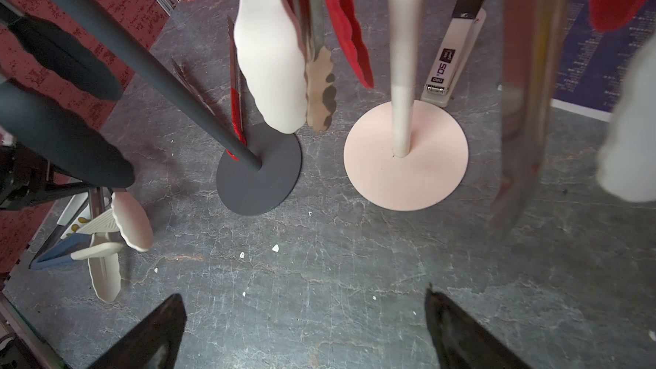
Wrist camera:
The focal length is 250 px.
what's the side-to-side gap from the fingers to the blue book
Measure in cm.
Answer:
right 31.2 centimeters
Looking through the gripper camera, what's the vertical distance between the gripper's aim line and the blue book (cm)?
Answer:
up 7.0 centimeters
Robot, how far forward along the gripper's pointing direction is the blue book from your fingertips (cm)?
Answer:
22.7 centimeters
